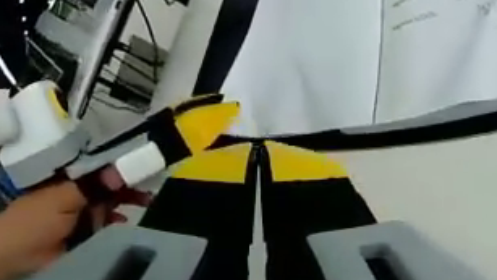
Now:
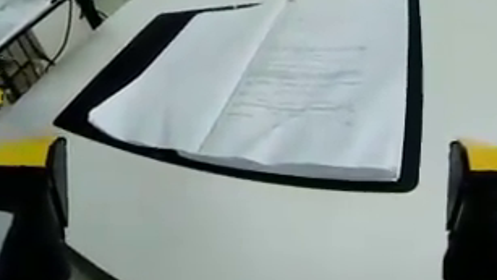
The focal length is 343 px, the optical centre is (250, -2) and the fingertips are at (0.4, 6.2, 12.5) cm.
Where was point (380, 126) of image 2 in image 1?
out of view
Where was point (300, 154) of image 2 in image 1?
out of view
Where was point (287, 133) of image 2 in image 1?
out of view
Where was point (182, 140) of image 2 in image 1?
[341, 107]
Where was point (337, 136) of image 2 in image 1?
out of view
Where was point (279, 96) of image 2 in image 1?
out of view
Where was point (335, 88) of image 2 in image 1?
out of view
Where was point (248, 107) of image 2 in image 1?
[420, 0]
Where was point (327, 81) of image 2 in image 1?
out of view
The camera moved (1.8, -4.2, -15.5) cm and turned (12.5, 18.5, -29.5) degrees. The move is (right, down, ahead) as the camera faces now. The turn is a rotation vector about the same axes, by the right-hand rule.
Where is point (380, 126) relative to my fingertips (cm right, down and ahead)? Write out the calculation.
In image 1: out of view, so can't triangulate
Estimated depth ≈ 25.8 cm
Right of the camera ≈ 10.9 cm
Down from the camera ≈ 10.8 cm
Offset = (right, down, depth) - fingertips = (10.9, 10.8, 25.8) - (0.4, 6.2, 12.5) = (10.5, 4.6, 13.3) cm
Would the fingertips close on that exact spot? no
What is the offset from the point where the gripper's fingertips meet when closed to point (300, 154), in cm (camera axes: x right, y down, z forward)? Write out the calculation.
In image 1: out of view, so can't triangulate
Estimated depth ≈ 26.1 cm
Right of the camera ≈ 4.1 cm
Down from the camera ≈ 12.9 cm
Offset = (right, down, depth) - fingertips = (4.1, 12.9, 26.1) - (0.4, 6.2, 12.5) = (3.7, 6.7, 13.6) cm
Would the fingertips close on that exact spot? no
